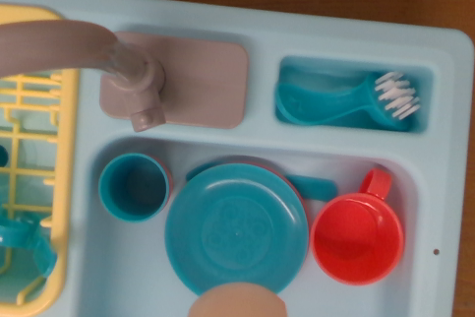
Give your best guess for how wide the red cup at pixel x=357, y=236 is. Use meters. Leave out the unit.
0.045
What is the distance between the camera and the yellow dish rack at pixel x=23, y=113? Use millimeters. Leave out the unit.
326
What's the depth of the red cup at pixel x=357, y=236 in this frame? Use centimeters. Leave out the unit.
32.6
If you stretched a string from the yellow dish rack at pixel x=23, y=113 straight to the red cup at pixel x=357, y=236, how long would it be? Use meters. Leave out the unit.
0.193
